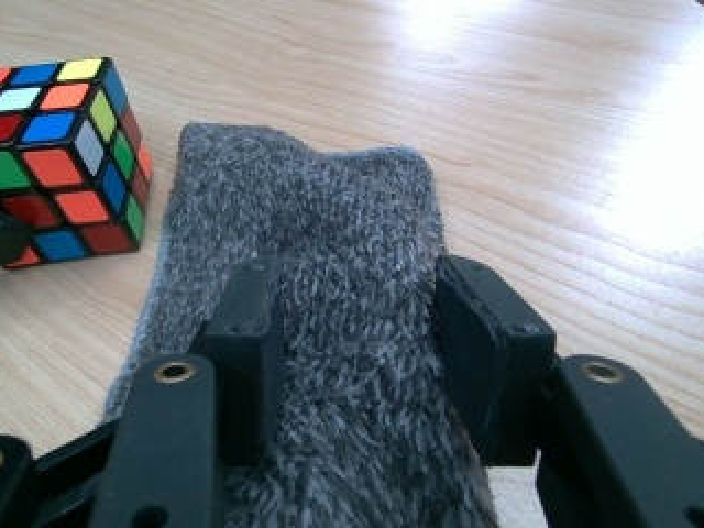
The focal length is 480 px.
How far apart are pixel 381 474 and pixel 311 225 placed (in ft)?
0.301

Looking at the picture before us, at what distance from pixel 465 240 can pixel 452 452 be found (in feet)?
0.377

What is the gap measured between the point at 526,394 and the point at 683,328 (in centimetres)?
12.1

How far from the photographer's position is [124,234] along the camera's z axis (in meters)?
0.181

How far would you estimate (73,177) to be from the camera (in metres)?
0.156

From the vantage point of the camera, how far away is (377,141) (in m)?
0.237

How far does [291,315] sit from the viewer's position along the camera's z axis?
115mm

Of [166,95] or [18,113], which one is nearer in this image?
[18,113]

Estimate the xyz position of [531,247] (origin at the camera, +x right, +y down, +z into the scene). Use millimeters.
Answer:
(69, -6, 189)

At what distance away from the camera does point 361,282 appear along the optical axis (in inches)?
4.73

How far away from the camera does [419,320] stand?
10.6 centimetres

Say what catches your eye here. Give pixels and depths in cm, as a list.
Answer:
- cube (29, 155): 14.7 cm
- sock (317, 221): 15.9 cm

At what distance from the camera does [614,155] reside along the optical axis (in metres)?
0.228

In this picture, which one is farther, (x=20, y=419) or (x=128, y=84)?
(x=128, y=84)

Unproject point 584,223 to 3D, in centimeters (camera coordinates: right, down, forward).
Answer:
(9.3, -1.6, 19.8)

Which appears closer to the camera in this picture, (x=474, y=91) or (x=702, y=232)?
(x=702, y=232)

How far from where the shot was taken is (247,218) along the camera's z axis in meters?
0.168

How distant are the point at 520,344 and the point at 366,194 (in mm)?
101
